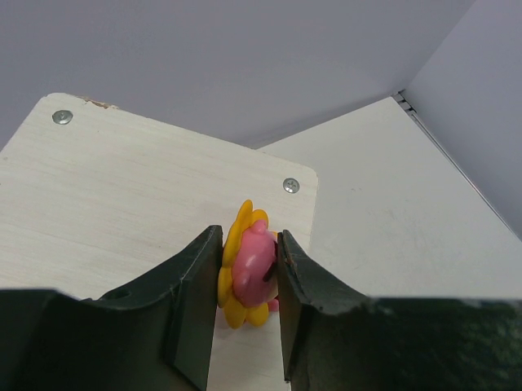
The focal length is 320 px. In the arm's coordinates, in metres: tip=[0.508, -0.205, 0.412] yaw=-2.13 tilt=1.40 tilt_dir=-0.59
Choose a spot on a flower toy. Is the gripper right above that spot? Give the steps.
Flower toy: at (247, 281)
Going straight down, the gripper lands at: (248, 235)
Error right in the image ≈ 0.000 m
Error up in the image ≈ -0.024 m
Image right, in the arm's axes = (cos(yaw), sin(yaw)) = (cos(-2.13), sin(-2.13)) = (-0.531, -0.848)
Image up, in the arm's axes = (-sin(yaw), cos(yaw)) = (0.848, -0.531)
Move = error right × image right + error up × image up = 0.000 × (-0.531, -0.848) + (-0.024) × (0.848, -0.531) = (-0.020, 0.013) m
New position = tip + move = (0.508, -0.205) + (-0.020, 0.013) = (0.488, -0.192) m
Distance to move = √((-0.020)² + 0.013²) = 0.024 m
Lined up (within 0.02 m)? 0.024 ≥ 0.02, so no
